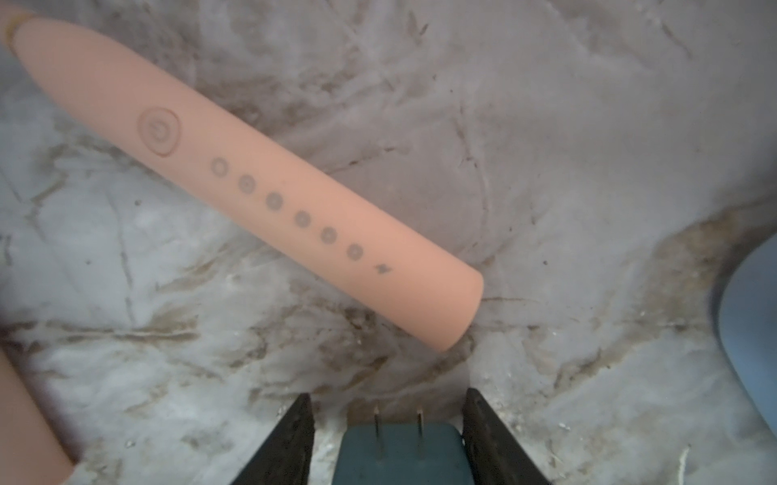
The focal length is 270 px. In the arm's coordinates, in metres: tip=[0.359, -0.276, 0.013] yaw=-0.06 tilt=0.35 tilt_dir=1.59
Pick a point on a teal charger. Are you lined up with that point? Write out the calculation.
Teal charger: at (400, 454)
Spot straight below the gripper: (384, 406)
Offset right in the picture: about 0.005 m
Offset up in the picture: about -0.005 m
Picture right, in the arm's axes = (cos(yaw), sin(yaw)) = (cos(-0.06), sin(-0.06)) = (0.998, -0.060)
Picture up, in the arm's axes = (-sin(yaw), cos(yaw)) = (0.060, 0.998)
Move = offset right * picture right + offset up * picture up = 0.005 * (0.998, -0.060) + (-0.005) * (0.060, 0.998) = (0.005, -0.005) m
Goal = tip + move = (0.359, -0.276) + (0.005, -0.005) = (0.364, -0.281) m
Distance to move = sqrt(0.005^2 + (-0.005)^2) = 0.007 m
Lined up (within 0.02 m)? 0.007 < 0.02, so yes
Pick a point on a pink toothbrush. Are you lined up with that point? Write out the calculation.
Pink toothbrush: at (252, 189)
Spot straight below the gripper: (384, 406)
Offset right in the picture: about -0.032 m
Offset up in the picture: about 0.068 m
Picture right, in the arm's axes = (cos(yaw), sin(yaw)) = (cos(-0.06), sin(-0.06)) = (0.998, -0.060)
Picture up, in the arm's axes = (-sin(yaw), cos(yaw)) = (0.060, 0.998)
Move = offset right * picture right + offset up * picture up = -0.032 * (0.998, -0.060) + 0.068 * (0.060, 0.998) = (-0.028, 0.070) m
Goal = tip + move = (0.359, -0.276) + (-0.028, 0.070) = (0.331, -0.206) m
Distance to move = sqrt((-0.028)^2 + 0.070^2) = 0.075 m
Lined up (within 0.02 m)? 0.075 >= 0.02, so no
